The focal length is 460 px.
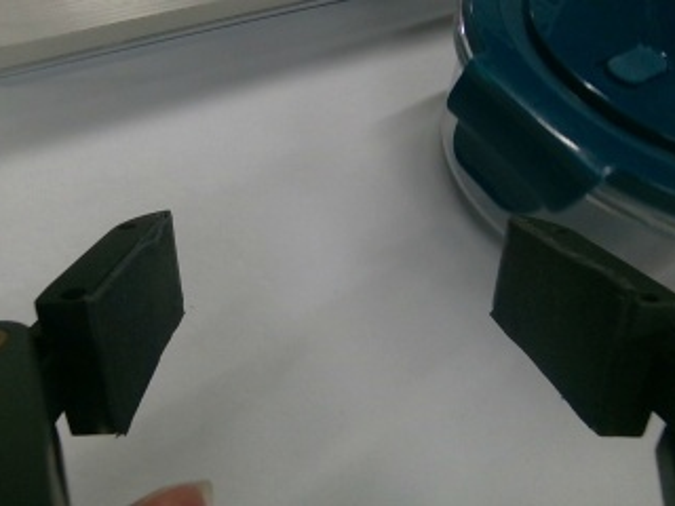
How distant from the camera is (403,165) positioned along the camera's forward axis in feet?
0.665

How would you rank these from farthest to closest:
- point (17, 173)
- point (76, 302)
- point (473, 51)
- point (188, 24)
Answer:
point (188, 24) → point (17, 173) → point (473, 51) → point (76, 302)

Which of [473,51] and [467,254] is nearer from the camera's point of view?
[473,51]

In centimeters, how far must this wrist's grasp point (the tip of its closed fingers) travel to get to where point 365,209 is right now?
8.1

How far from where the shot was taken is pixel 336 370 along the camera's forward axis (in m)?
0.150

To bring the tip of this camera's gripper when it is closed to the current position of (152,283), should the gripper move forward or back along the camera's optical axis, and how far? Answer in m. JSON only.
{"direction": "back", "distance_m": 0.019}

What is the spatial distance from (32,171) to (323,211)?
0.371 feet

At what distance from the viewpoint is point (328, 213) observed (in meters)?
0.182

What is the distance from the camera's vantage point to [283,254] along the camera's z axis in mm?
169

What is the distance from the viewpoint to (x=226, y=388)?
140mm

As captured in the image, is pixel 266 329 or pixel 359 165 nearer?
pixel 266 329

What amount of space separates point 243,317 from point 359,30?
176mm

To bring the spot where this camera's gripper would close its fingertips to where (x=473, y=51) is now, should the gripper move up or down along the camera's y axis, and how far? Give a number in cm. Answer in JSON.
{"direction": "up", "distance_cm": 5.4}

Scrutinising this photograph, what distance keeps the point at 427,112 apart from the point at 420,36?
0.060m

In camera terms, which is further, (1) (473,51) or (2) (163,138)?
(2) (163,138)

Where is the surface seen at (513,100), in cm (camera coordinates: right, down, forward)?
(4.7, -4.1, 12.7)

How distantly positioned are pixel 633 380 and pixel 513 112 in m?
0.076

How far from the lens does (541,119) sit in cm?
12.4

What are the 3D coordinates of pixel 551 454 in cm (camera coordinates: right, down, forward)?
(6.7, 6.4, 14.9)

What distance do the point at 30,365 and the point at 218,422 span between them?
0.081 m

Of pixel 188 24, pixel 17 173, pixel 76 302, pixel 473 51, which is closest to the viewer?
pixel 76 302

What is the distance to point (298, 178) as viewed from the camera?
0.188 metres

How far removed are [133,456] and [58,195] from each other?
0.100 meters

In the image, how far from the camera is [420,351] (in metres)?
0.159

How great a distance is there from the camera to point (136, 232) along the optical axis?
0.089 metres

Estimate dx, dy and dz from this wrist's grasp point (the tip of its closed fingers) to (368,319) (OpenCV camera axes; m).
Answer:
(0.013, 0.028, 0.053)

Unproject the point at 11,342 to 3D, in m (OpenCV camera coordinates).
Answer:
(-0.049, 0.014, 0.066)
